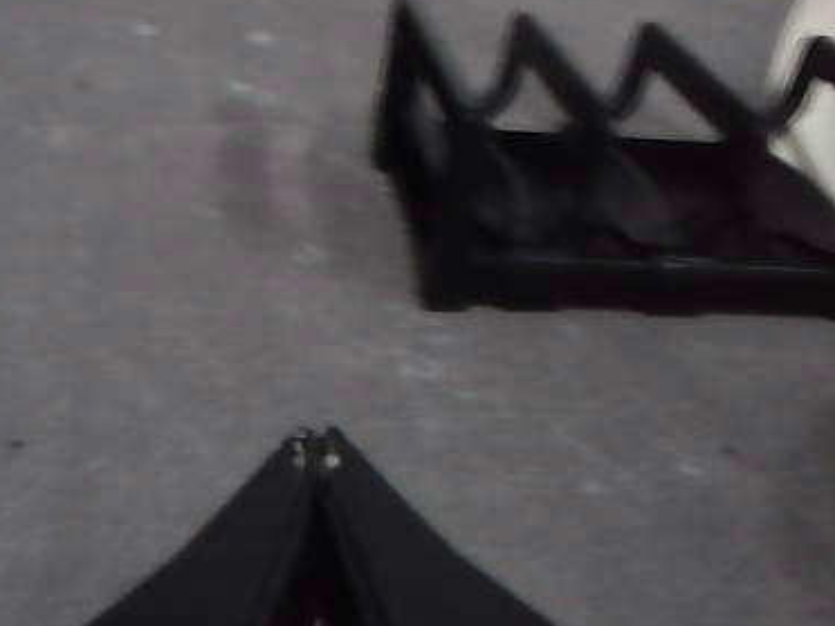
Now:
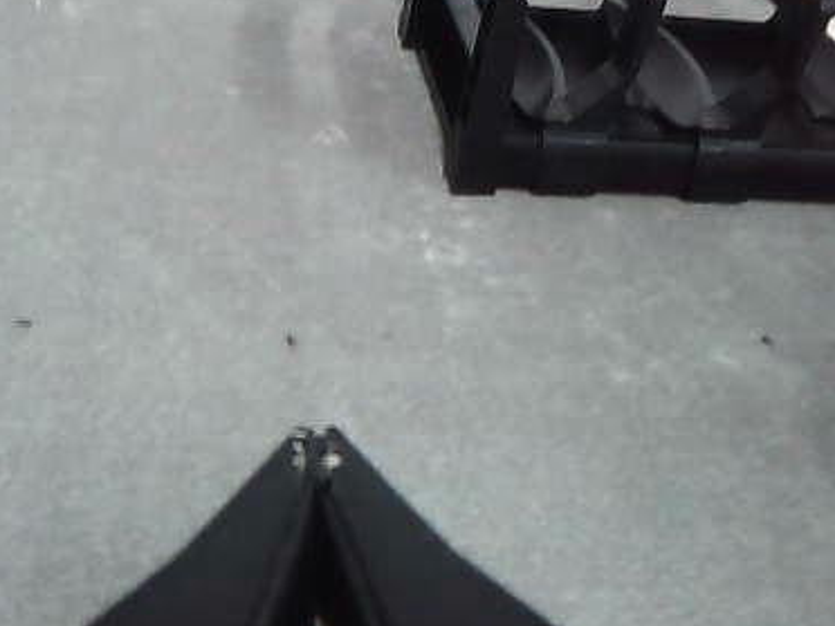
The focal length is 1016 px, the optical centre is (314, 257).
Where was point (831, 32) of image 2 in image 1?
[777, 152]
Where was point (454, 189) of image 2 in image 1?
[428, 306]
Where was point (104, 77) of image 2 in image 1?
[93, 202]
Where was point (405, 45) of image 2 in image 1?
[379, 168]
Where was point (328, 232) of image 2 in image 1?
[309, 349]
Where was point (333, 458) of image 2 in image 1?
on the gripper
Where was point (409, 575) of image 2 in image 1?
on the gripper
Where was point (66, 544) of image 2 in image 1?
out of view
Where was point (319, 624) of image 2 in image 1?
on the gripper
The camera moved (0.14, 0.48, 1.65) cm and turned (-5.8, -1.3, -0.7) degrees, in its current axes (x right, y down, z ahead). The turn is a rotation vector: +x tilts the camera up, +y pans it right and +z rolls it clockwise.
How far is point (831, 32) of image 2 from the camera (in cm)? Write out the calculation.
Same point in image 1: (777, 152)
Lens distortion: small
Corrected for the turn = (777, 152) rotated by (5.8, 1.3, 0.7) degrees = (815, 51)
Parallax in y = 51 - 32 = 19 px
Pixels from centre = 51 - 257 = -206 px
Depth = (focal length · move down - pixels from centre · move ahead) / parallax = (1016 · 0.48 - (-206) · 1.65) / 19 = (487.68 - (-339.9)) / 19 = 827.58 / 19 = 43.6 cm
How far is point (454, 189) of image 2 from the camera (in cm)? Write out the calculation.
Same point in image 1: (428, 306)
Lens distortion: small
Corrected for the turn = (428, 306) rotated by (5.8, 1.3, 0.7) degrees = (451, 205)
Parallax in y = 205 - 189 = 16 px
Pixels from centre = 205 - 257 = -52 px
Depth = (focal length · move down - pixels from centre · move ahead) / parallax = (1016 · 0.48 - (-52) · 1.65) / 16 = (487.68 - (-85.8)) / 16 = 573.48 / 16 = 35.8 cm
